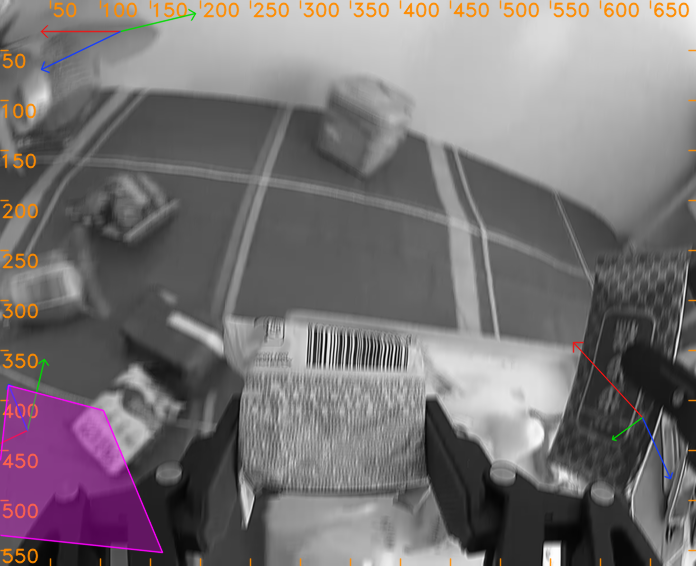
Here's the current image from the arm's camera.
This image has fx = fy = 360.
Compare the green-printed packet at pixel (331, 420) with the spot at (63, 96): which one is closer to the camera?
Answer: The green-printed packet at pixel (331, 420).
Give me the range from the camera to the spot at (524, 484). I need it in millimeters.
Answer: Roughly 67 mm.
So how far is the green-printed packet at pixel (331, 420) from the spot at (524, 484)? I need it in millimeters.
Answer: It comes to 57 mm.
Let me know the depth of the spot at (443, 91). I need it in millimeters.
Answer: It's 408 mm away.
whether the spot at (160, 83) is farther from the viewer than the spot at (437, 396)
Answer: yes
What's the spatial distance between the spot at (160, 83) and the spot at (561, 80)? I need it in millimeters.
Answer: Somewhere around 531 mm.
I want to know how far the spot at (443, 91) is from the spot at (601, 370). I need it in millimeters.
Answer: 397 mm
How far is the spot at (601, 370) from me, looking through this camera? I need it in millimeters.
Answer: The camera is 137 mm from the spot at (601, 370).
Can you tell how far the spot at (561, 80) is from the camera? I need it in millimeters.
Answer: 365 mm or so.
